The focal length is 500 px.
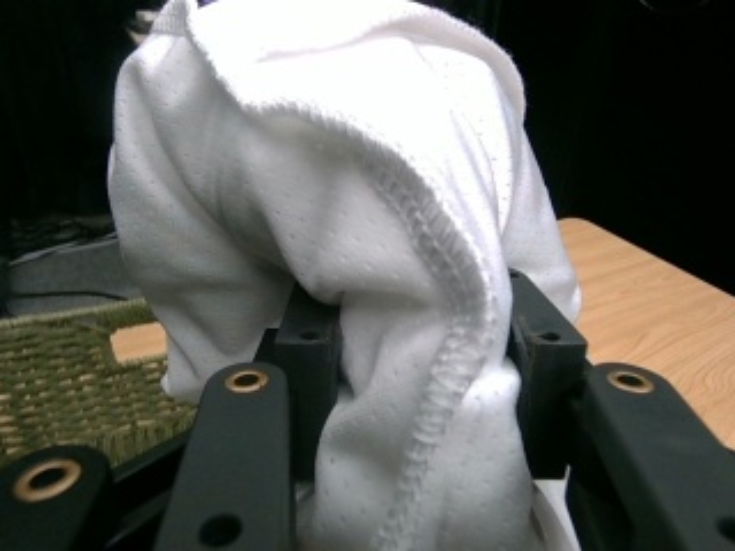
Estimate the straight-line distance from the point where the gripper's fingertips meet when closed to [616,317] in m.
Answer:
0.51

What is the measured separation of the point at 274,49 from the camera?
8.0 centimetres

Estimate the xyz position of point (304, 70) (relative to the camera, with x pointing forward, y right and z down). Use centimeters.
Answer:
(7.9, -1.0, -3.3)

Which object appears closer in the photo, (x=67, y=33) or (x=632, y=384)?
(x=632, y=384)

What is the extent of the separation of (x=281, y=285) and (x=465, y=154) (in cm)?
4.5

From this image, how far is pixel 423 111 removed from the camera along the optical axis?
0.256 feet

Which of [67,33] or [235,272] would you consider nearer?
[235,272]

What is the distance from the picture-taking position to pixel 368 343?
8.1 cm

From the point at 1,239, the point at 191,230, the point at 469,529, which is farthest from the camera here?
the point at 1,239

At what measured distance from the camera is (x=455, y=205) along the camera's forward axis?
0.238ft

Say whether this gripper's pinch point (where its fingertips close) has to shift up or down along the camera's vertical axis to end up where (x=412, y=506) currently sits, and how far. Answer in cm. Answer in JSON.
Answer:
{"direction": "down", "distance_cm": 2.5}

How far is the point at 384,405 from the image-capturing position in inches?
2.92

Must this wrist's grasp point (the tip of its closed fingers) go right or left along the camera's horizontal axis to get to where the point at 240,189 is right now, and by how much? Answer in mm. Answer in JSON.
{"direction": "left", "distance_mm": 29}

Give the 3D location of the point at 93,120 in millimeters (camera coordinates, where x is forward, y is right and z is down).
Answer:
(1722, -963, -544)

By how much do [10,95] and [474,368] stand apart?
6.599ft

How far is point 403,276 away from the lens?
75 millimetres

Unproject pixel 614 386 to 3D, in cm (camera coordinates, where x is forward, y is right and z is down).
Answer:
(7.2, 3.6, 1.6)

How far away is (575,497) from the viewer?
0.245 ft

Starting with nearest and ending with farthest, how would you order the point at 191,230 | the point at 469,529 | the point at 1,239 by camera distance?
the point at 469,529 → the point at 191,230 → the point at 1,239

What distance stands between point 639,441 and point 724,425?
0.46 m

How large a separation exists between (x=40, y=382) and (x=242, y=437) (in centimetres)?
32.6

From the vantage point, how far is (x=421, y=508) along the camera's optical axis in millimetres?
71

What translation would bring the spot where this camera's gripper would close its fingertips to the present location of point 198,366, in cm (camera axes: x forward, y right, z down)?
(0.0, -4.6, 1.3)

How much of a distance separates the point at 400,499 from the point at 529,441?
23 millimetres

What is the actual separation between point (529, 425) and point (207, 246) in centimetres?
6.6

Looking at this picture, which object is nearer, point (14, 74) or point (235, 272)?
point (235, 272)

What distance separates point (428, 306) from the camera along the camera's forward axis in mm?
76
